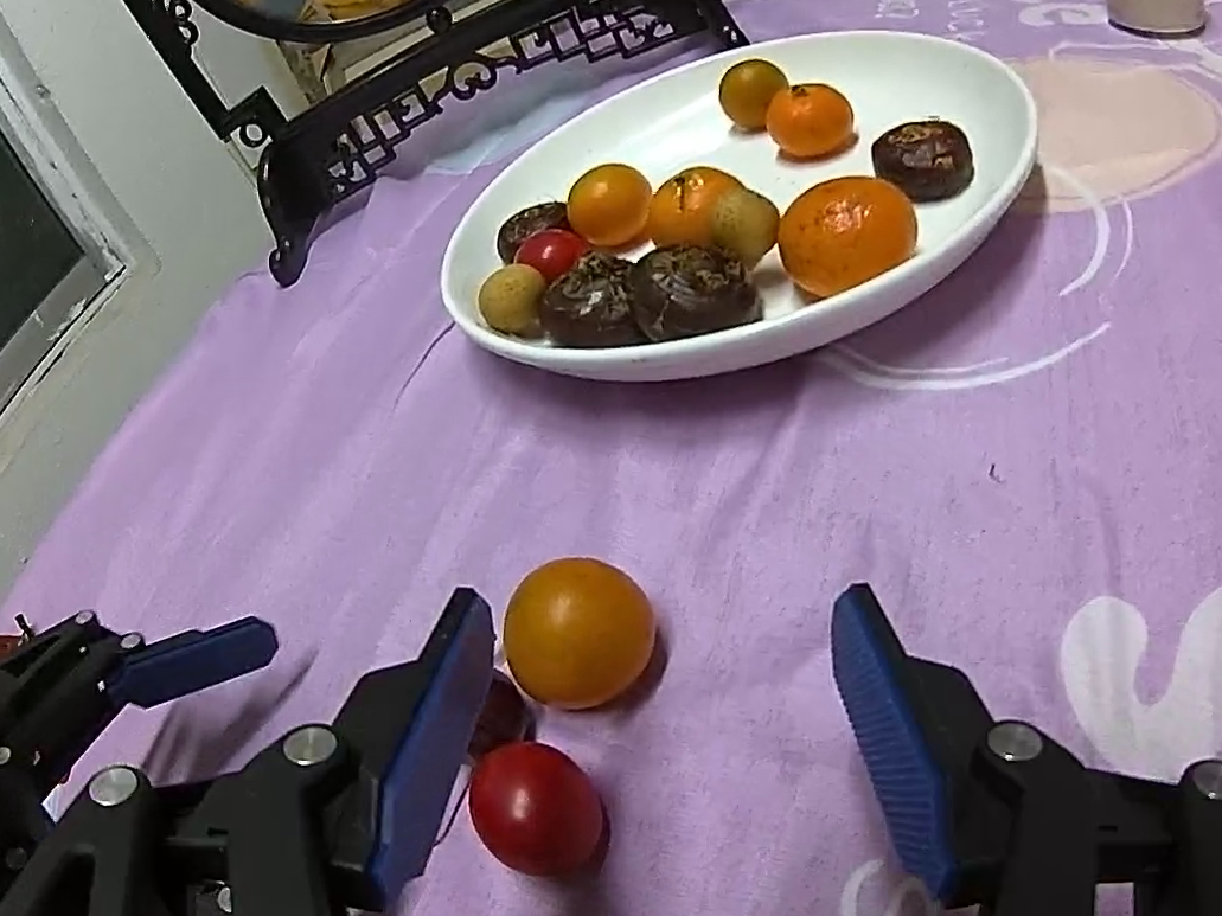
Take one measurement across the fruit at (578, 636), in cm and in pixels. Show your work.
Real size ≈ 3.6 cm
Edge pixels: (578, 558), (578, 708)
Size in the image = 708 − 558 = 150 px
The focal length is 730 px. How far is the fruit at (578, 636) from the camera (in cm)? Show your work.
Distance = focal length × real size ÷ size in the image = 730 × 3.6 ÷ 150 = 17.5 cm
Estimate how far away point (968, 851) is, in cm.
6.3
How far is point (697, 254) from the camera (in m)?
0.231
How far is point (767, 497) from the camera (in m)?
0.200
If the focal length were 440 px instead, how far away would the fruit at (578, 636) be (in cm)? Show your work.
Distance = focal length × real size ÷ size in the image = 440 × 3.6 ÷ 150 = 10.6 cm
